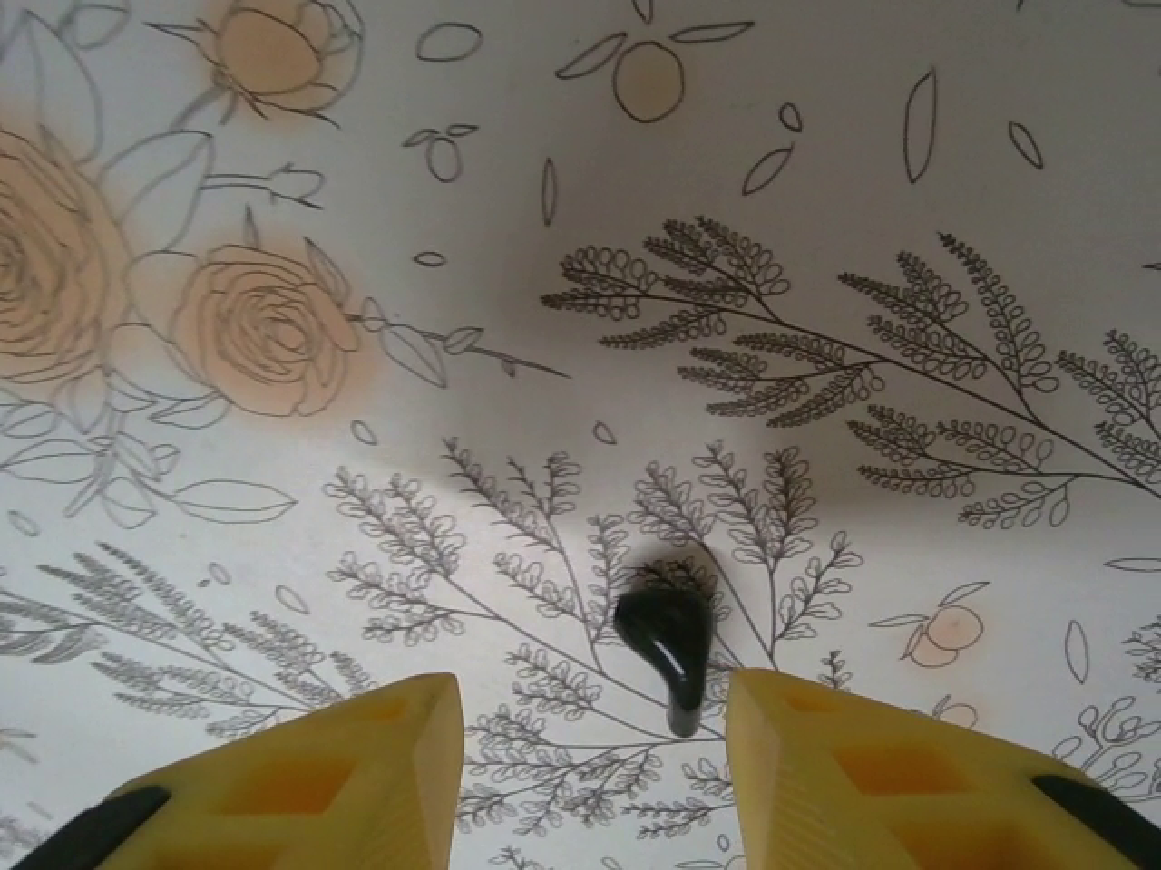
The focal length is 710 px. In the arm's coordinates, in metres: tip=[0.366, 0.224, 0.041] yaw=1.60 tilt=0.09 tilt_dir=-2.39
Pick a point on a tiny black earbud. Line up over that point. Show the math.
Tiny black earbud: at (663, 624)
Where the gripper would land: (601, 584)
Error right in the image ≈ 0.010 m
Error up in the image ≈ -0.003 m
Image right, in the arm's axes = (cos(yaw), sin(yaw)) = (cos(1.60), sin(1.60)) = (-0.029, 1.000)
Image up, in the arm's axes = (-sin(yaw), cos(yaw)) = (-1.000, -0.029)
Move = error right × image right + error up × image up = 0.010 × (-0.029, 1.000) + (-0.003) × (-1.000, -0.029) = (0.003, 0.010) m
New position = tip + move = (0.366, 0.224) + (0.003, 0.010) = (0.369, 0.234) m
Length of the move = √(0.003² + 0.010²) = 0.010 m
Lined up already (within 0.02 m)? 0.010 < 0.02, so yes
